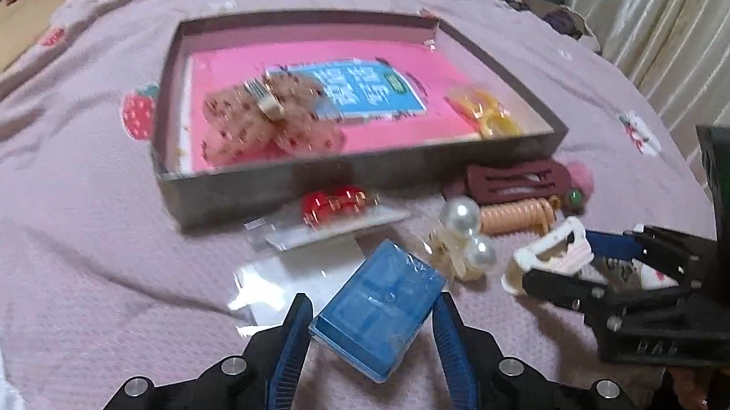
**Set the gripper width for the blue plastic jewelry box: how wide is it?**
Around 3 centimetres

